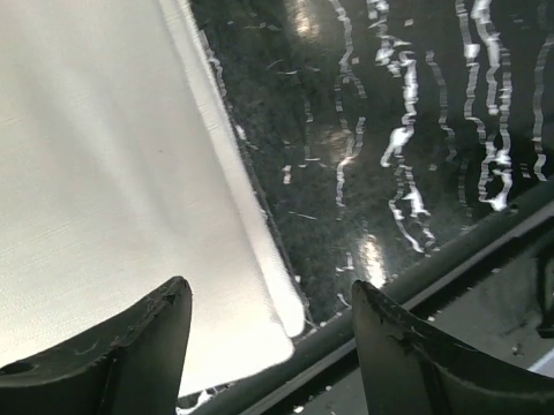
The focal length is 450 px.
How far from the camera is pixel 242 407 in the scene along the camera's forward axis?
23.9cm

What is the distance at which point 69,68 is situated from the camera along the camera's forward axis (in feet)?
0.495

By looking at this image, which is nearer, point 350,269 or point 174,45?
point 174,45

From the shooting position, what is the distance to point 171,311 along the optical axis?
0.119 meters

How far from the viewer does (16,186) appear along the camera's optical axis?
0.153 m

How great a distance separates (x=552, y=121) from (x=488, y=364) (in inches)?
9.56

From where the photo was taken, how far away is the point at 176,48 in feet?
0.540

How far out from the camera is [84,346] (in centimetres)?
8.7

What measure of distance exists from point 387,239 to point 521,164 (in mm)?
102

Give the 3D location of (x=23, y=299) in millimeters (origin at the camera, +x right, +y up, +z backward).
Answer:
(-95, -34, -166)

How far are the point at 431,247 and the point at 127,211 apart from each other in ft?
0.564

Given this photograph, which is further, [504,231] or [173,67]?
[504,231]

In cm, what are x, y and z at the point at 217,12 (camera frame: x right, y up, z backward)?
(-2.2, 7.1, -16.8)

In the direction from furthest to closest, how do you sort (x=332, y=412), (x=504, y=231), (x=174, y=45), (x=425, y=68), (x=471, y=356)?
(x=504, y=231) > (x=332, y=412) > (x=425, y=68) > (x=174, y=45) > (x=471, y=356)

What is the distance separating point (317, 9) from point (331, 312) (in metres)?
0.149

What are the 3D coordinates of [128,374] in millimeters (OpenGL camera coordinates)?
(-29, -33, -86)

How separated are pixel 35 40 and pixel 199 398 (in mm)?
171

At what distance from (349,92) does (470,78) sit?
0.243 ft

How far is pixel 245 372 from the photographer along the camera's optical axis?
228mm

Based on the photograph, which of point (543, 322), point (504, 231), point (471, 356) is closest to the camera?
point (471, 356)

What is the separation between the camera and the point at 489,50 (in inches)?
9.11

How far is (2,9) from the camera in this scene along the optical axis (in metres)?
0.137

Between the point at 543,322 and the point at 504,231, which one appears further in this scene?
the point at 543,322
